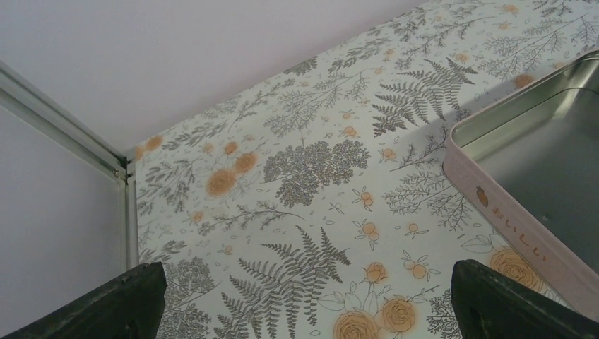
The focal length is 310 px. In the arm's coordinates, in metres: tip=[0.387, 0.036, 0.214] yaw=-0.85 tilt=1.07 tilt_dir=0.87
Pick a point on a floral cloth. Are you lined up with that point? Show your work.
Floral cloth: pixel (304, 162)
Going straight down, the gripper lands: below the picture
Offset right in the picture ≈ -0.056 m
Offset up in the picture ≈ 0.195 m
Picture right, in the arm's axes = (cos(yaw), sin(yaw)) = (cos(-0.85), sin(-0.85)) = (0.660, -0.751)
Picture up, in the arm's axes = (-sin(yaw), cos(yaw)) = (0.751, 0.660)
Move = offset right · picture right + offset up · picture up = -0.056 · (0.660, -0.751) + 0.195 · (0.751, 0.660) = (0.109, 0.171) m
Goal = tip + move = (0.387, 0.036) + (0.109, 0.171) = (0.496, 0.207) m
Distance to move = √(0.109² + 0.171²) = 0.203 m
Lined up (within 0.02 m)? 0.203 ≥ 0.02, so no
